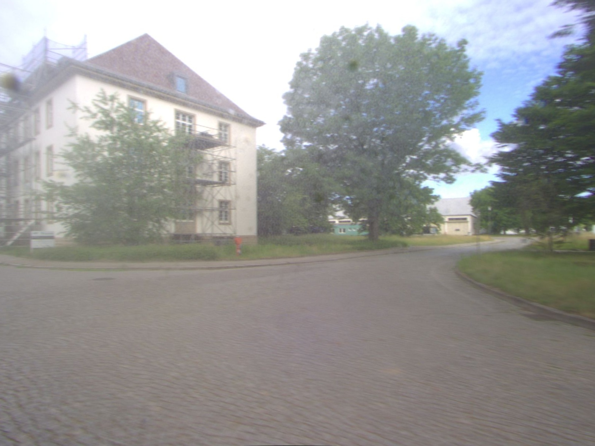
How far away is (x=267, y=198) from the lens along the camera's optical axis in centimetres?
5316

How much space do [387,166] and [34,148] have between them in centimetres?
3026

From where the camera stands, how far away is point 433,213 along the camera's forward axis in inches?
2330

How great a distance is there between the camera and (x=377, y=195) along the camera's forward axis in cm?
2788

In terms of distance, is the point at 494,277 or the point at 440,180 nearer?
the point at 494,277

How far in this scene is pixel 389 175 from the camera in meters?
29.5

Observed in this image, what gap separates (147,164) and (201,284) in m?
12.9

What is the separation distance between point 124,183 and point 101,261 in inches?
201

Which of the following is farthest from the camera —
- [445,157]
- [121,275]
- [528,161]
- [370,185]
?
[445,157]

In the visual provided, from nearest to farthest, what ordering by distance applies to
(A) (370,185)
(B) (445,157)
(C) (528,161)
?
(C) (528,161) → (A) (370,185) → (B) (445,157)

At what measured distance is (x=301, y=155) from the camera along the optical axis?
26.9m

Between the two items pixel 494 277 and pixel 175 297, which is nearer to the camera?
pixel 175 297

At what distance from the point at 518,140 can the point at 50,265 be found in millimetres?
23991

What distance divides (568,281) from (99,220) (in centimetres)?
2021

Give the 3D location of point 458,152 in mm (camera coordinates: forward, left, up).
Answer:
(32709, -14212, 5934)

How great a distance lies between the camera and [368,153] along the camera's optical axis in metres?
31.8

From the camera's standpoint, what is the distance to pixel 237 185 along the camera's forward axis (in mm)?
35006

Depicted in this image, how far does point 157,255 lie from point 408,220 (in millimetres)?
47085

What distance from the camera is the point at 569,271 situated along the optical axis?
37.4 ft

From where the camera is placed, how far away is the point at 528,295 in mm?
8400

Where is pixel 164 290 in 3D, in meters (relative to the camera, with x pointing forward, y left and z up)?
(9.18, 3.40, -1.66)

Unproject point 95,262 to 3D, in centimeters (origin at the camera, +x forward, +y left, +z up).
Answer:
(1730, 972, -183)
